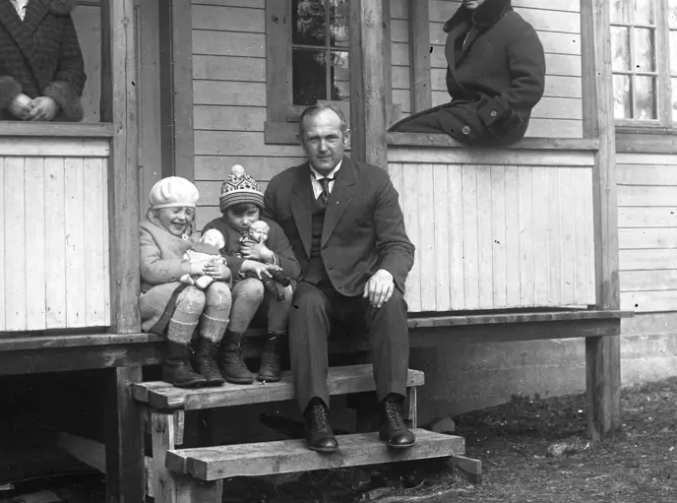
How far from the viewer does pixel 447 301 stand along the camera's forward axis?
684 centimetres

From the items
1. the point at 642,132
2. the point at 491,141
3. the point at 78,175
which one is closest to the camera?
the point at 78,175

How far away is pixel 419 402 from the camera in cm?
827

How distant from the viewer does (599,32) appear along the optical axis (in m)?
7.38

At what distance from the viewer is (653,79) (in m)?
9.52

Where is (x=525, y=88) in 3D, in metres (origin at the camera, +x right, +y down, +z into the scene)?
(1.03, -0.90, 6.84)

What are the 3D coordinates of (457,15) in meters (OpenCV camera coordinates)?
(0.69, -1.38, 7.22)

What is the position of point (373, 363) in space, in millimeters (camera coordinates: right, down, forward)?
(165, 535, 5976)

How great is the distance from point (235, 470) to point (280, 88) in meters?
3.16

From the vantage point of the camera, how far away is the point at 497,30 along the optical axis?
6979 mm

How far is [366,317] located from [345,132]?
1.06m

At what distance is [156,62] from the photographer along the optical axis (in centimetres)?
748

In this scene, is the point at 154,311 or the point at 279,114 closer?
the point at 154,311

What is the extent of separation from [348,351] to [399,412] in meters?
0.55

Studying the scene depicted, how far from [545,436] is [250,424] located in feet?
6.07

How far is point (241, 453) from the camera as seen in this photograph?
5.57 m

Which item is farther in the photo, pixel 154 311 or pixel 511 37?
pixel 511 37

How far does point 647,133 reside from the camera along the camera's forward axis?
9372 mm

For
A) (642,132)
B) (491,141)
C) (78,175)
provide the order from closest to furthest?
(78,175), (491,141), (642,132)

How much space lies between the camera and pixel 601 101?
7401mm

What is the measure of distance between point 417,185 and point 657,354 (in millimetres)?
3618

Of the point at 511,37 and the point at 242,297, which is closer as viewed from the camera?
the point at 242,297

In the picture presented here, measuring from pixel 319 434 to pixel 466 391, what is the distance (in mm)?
2984
